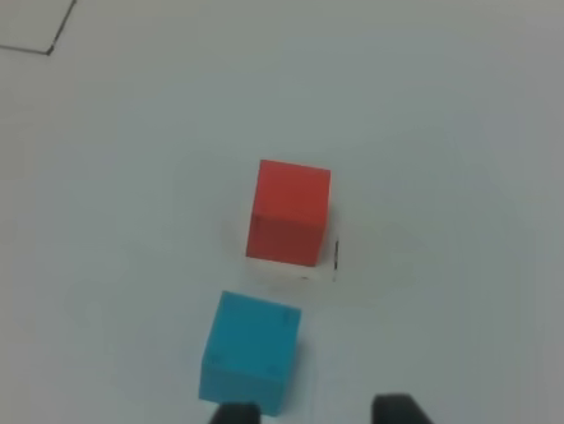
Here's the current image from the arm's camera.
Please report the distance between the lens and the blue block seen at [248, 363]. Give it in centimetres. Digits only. 35.5
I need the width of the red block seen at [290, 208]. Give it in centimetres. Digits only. 3.9
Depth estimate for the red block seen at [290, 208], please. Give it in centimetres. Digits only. 40.8
